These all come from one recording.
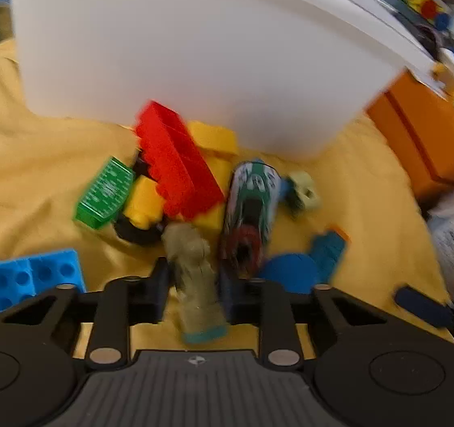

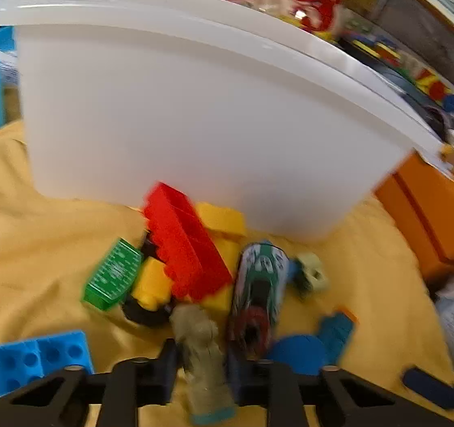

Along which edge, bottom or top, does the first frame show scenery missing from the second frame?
bottom
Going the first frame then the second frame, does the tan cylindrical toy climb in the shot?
no
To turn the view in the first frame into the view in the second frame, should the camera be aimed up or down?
up
